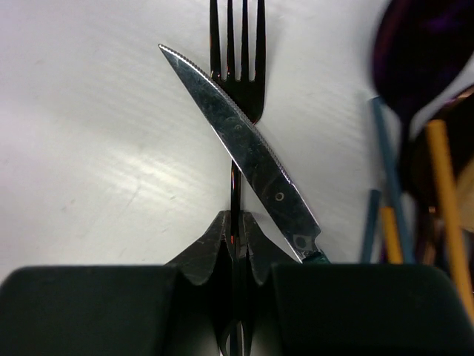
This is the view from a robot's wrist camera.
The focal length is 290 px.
the silver knife breadth (inches) ... 0.6
object length the silver knife (inches) ... 4.1
